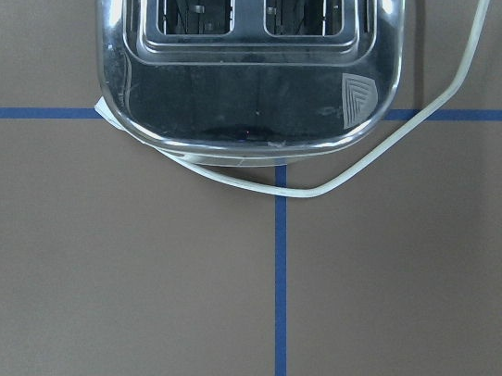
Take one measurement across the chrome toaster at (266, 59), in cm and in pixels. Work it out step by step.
Actual size ≈ 14.9 cm
Endpoints: (98, 59), (402, 59)
Size in pixels = 402 - 98 = 304 px
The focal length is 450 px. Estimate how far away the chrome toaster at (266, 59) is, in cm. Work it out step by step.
Distance = focal length × actual size / size in pixels = 450 × 14.9 / 304 = 22.1 cm
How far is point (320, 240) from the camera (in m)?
0.392
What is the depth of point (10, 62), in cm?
41.4
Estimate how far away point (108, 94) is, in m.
0.222
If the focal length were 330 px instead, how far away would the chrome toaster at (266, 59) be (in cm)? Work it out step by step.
Distance = focal length × actual size / size in pixels = 330 × 14.9 / 304 = 16.2 cm
